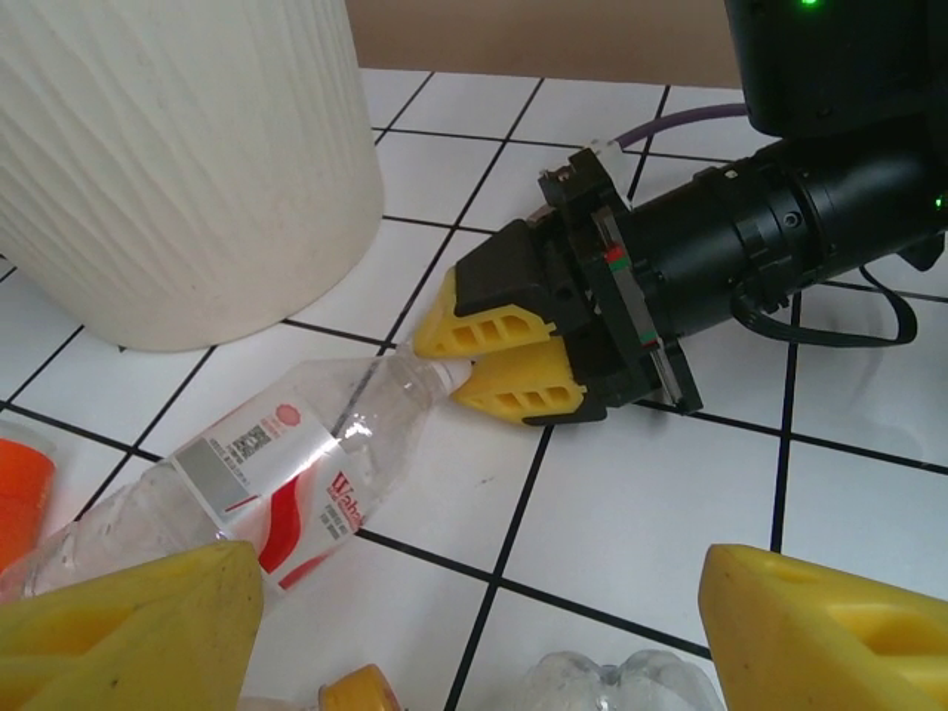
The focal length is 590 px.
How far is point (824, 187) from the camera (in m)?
0.20
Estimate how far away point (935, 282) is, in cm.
29.5
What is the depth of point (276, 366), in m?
0.32
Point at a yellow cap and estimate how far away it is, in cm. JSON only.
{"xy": [363, 689], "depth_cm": 17.7}
